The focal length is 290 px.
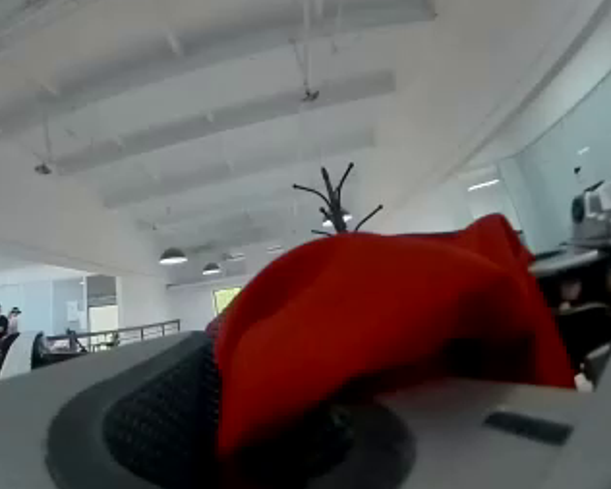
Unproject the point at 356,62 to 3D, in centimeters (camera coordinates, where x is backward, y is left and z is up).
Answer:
(-340.7, -78.2, 227.6)

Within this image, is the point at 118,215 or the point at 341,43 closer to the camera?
the point at 341,43

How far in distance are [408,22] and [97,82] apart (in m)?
3.528

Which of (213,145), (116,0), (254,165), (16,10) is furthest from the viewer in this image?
(254,165)

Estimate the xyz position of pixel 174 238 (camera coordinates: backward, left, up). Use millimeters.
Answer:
(-7133, 3362, 70)

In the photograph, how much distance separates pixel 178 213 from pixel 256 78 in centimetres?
419.9

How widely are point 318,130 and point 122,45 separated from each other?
3.409m

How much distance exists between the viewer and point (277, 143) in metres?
4.943

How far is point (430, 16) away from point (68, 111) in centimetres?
428.7

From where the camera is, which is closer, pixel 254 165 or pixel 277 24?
pixel 277 24

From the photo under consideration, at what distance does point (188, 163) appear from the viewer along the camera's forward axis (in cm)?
475.9

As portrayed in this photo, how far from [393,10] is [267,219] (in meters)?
5.713

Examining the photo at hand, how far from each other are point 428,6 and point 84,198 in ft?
19.919

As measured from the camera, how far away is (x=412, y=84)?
398.8 centimetres

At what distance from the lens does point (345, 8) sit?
2471mm

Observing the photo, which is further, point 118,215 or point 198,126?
point 118,215

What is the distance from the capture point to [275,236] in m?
8.100

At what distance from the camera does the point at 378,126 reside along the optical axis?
525.6 cm

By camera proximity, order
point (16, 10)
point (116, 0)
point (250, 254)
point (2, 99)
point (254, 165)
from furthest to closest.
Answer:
1. point (250, 254)
2. point (254, 165)
3. point (2, 99)
4. point (116, 0)
5. point (16, 10)

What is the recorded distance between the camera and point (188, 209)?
6.260m

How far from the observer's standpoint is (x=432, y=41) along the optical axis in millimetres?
3096

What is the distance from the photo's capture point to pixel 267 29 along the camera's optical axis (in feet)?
8.111

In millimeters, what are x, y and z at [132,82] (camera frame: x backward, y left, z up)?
(-2351, 1746, 1693)
